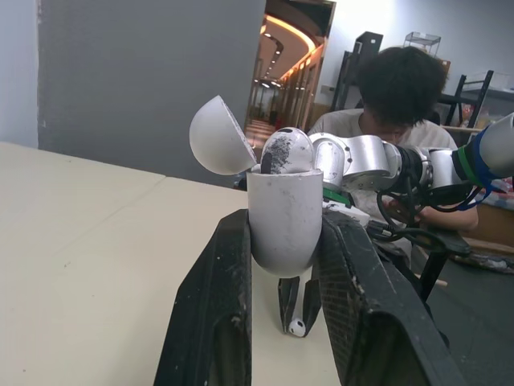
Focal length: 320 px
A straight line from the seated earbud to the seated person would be 83 cm long.
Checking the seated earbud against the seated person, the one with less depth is the seated earbud.
